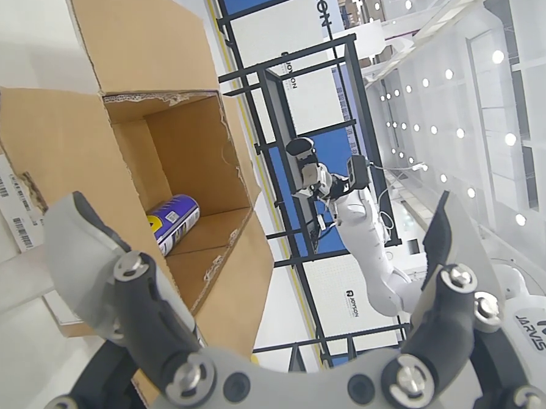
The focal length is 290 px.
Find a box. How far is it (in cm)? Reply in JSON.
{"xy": [159, 133], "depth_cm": 54.7}
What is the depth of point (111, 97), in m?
0.25
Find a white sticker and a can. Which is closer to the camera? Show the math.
White sticker: at (23, 217), depth: about 26.5 cm
Can: at (172, 217), depth: about 46.3 cm
Depths: 26.5 < 46.3
Answer: white sticker
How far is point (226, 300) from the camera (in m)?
0.37
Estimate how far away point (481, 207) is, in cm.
537.5
